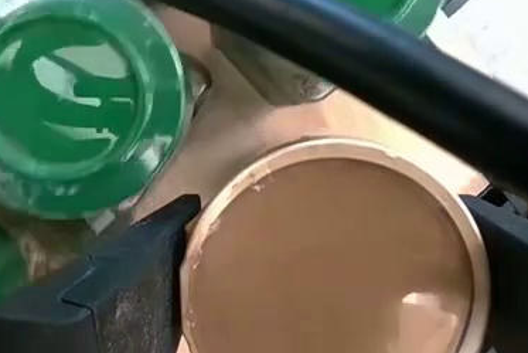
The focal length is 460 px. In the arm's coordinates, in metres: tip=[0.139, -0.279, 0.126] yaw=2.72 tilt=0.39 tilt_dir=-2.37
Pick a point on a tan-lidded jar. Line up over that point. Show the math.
Tan-lidded jar: at (334, 261)
Spot straight below the gripper: (329, 214)
Gap right in the image ≈ -0.004 m
Gap up in the image ≈ -0.005 m
Image right, in the arm's axes = (cos(yaw), sin(yaw)) = (cos(2.72), sin(2.72)) = (-0.912, 0.409)
Image up, in the arm's axes = (-sin(yaw), cos(yaw)) = (-0.409, -0.912)
Move = gap right × image right + gap up × image up = -0.004 × (-0.912, 0.409) + (-0.005) × (-0.409, -0.912) = (0.006, 0.003) m
New position = tip + move = (0.139, -0.279) + (0.006, 0.003) = (0.145, -0.276) m
Length of the move = √(0.006² + 0.003²) = 0.007 m
Already lined up (within 0.02 m)? 0.007 < 0.02, so yes
